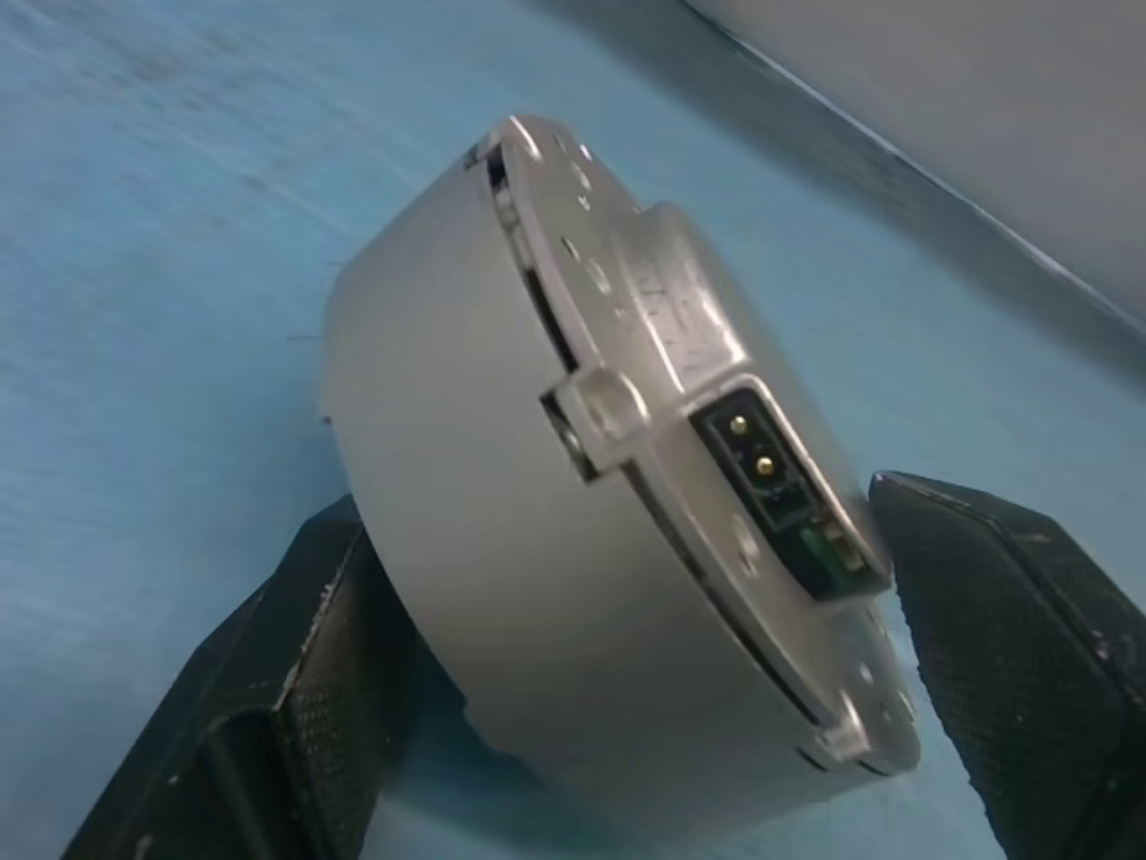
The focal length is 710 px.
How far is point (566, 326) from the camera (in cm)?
6.6
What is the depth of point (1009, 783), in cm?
7.2
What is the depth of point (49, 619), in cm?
8.3
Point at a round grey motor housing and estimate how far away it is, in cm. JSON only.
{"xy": [615, 515], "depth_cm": 6.4}
